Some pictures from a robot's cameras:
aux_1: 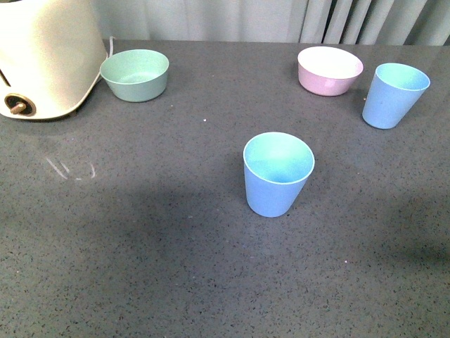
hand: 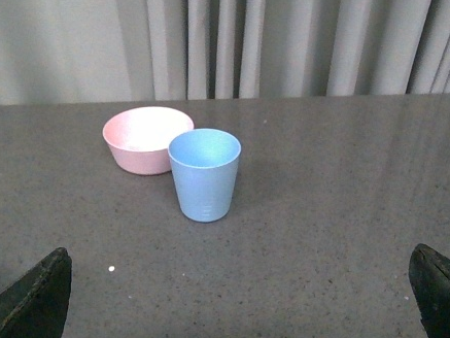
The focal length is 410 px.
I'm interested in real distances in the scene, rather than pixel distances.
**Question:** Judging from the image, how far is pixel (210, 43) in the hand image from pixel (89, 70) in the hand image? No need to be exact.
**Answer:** 21 cm

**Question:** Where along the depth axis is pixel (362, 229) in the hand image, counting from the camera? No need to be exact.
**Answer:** 44 cm

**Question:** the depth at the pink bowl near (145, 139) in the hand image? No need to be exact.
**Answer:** 58 cm

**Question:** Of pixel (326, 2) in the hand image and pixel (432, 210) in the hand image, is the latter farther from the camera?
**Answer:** no

